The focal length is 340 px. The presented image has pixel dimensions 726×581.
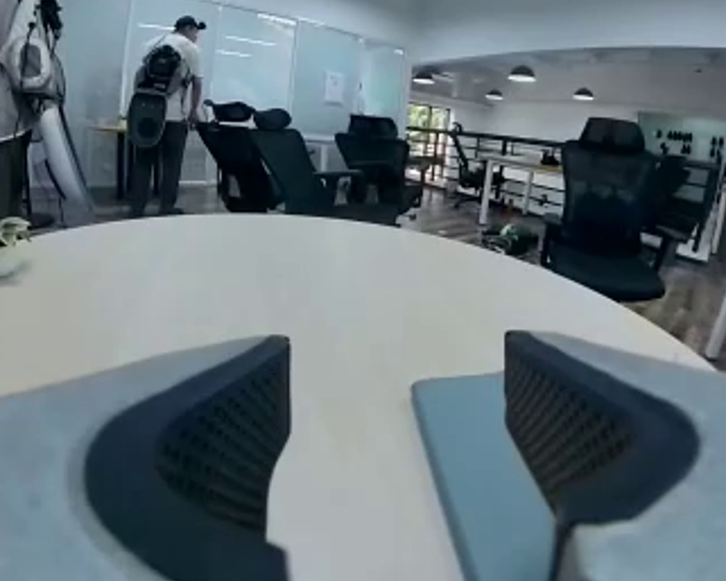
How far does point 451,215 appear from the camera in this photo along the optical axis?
381.6 cm

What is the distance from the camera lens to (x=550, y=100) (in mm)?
4786

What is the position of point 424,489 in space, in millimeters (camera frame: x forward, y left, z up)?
(232, -38, -137)

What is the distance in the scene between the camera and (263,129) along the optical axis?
1.75 metres

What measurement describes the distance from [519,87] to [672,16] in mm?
3042

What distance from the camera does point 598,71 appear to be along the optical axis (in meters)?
4.46

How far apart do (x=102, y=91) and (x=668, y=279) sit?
19.296 feet

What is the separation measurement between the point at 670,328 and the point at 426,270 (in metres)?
1.97

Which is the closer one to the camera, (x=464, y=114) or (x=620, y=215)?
(x=620, y=215)

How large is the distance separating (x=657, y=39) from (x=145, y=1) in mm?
5672

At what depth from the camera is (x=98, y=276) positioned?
1.393ft

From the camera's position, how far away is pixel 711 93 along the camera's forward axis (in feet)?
10.89

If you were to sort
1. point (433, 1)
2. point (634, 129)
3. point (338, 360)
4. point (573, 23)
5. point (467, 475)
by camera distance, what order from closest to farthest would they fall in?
point (467, 475) < point (338, 360) < point (634, 129) < point (573, 23) < point (433, 1)

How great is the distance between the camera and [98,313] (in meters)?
0.36

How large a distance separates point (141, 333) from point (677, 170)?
3813 mm

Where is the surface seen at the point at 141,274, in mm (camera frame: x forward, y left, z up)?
(452, 309, 6)

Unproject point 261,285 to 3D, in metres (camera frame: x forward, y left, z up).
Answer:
(0.476, 0.139, 0.003)

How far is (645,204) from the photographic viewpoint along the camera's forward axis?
1.37 metres

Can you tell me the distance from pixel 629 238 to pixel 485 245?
1.41 metres

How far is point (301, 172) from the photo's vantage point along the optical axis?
1871 millimetres

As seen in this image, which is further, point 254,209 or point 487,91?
point 487,91

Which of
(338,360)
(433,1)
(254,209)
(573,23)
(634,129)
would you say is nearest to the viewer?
(338,360)

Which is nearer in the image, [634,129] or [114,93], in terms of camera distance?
[634,129]
